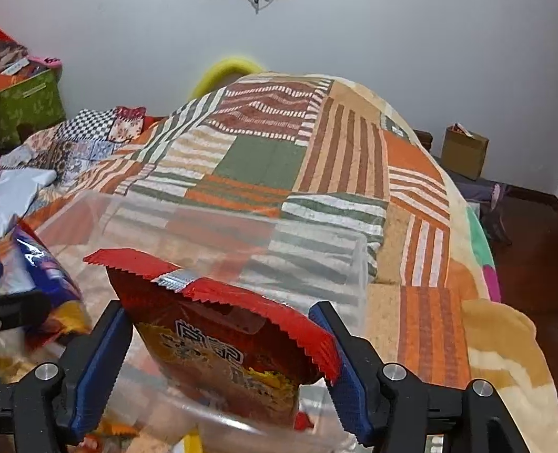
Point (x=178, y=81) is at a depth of 141.0 centimetres.
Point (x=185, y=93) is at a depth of 145.0 centimetres.
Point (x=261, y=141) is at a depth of 47.8 centimetres.
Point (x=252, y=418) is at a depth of 12.4 centimetres.
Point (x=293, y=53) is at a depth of 131.8 centimetres.
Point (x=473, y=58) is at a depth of 122.2 centimetres.
